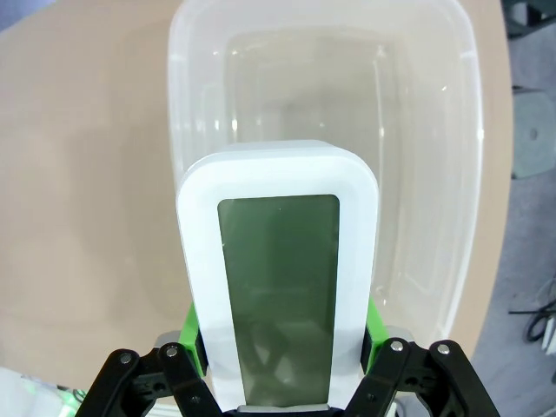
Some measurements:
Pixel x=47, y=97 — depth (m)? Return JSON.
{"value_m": 0.278}

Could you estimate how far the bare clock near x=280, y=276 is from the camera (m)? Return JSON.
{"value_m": 0.102}

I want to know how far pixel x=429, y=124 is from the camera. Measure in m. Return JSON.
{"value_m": 0.258}

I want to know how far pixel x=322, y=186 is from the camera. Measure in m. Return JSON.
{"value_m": 0.092}

